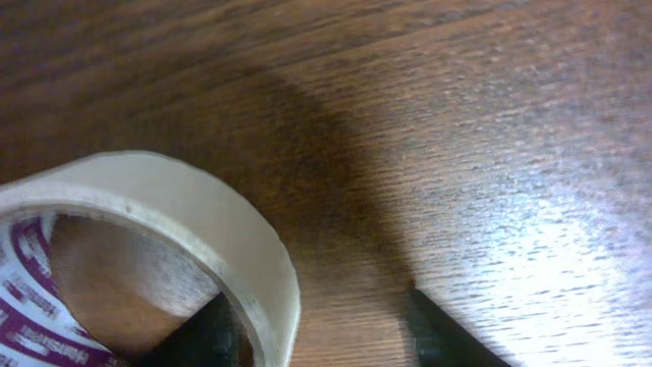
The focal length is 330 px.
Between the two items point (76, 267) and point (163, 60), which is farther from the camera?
point (76, 267)

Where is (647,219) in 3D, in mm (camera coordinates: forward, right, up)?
(84, 83, -10)

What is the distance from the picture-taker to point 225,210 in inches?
3.39

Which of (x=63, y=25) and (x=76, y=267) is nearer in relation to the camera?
(x=63, y=25)

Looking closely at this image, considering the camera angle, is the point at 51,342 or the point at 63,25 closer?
the point at 63,25

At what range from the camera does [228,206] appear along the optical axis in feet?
0.289

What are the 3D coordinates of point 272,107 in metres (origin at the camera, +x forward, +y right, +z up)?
(0.084, -0.013, 0.019)

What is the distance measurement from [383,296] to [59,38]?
4.47 inches

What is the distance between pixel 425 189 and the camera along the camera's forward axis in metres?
0.088

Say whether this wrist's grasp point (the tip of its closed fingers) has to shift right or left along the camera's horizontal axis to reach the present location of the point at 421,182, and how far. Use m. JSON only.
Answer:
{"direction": "right", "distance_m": 0.026}

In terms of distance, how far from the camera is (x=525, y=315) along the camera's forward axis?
3.86 inches

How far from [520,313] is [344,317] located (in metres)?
0.053

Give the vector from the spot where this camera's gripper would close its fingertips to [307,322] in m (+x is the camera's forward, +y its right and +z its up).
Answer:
(0.013, -0.005, -0.011)

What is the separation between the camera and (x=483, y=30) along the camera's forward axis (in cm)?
7.3

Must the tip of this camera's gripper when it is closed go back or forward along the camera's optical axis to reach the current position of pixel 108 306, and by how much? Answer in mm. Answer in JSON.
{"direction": "forward", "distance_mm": 20}

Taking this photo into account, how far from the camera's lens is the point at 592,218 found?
0.086m

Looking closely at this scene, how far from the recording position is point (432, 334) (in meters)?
0.074

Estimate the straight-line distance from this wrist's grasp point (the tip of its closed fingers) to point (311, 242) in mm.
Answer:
18

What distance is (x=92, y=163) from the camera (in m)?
0.088

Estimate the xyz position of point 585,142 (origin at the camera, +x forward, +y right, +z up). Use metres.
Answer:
(0.079, 0.063, 0.010)

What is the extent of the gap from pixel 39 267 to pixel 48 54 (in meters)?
0.069

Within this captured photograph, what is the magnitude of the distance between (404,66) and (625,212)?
0.224 feet

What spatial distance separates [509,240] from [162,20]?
107mm

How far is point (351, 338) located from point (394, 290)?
0.024 metres

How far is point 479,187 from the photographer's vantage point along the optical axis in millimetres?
86
